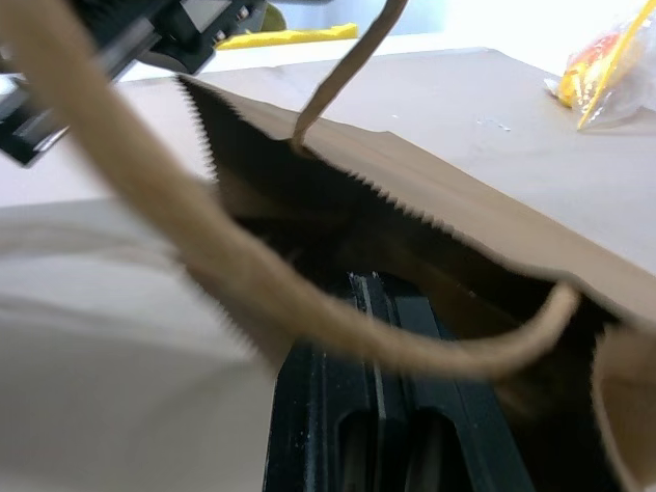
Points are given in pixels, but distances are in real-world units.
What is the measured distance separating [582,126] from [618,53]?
8.6 cm

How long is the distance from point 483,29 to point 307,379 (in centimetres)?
81.9

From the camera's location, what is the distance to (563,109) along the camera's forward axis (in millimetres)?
501

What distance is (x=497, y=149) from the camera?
1.315 feet

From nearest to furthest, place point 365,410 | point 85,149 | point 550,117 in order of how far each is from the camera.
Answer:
point 365,410 < point 85,149 < point 550,117

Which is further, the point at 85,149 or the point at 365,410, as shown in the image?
the point at 85,149

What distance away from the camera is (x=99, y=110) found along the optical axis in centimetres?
8.1

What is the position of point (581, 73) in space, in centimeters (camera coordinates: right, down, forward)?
(29.8, -20.3, 47.7)

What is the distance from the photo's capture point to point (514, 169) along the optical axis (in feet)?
1.217

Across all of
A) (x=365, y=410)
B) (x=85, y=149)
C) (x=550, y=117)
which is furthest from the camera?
(x=550, y=117)

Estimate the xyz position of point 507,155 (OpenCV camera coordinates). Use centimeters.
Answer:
(17.3, -8.7, 39.4)

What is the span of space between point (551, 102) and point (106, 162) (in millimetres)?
573

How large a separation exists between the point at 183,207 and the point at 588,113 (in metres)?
0.521

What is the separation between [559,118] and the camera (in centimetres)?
47.6

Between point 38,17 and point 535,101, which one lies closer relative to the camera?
point 38,17

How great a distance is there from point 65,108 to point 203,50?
0.074 metres

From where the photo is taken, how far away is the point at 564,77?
0.499 m

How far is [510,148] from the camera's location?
40.4cm

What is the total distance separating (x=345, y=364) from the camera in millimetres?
67

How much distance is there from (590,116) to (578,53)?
10.3 cm

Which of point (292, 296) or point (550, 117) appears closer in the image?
point (292, 296)

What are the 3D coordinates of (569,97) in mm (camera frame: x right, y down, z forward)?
(290, -179, 488)

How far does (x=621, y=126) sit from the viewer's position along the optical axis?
465mm
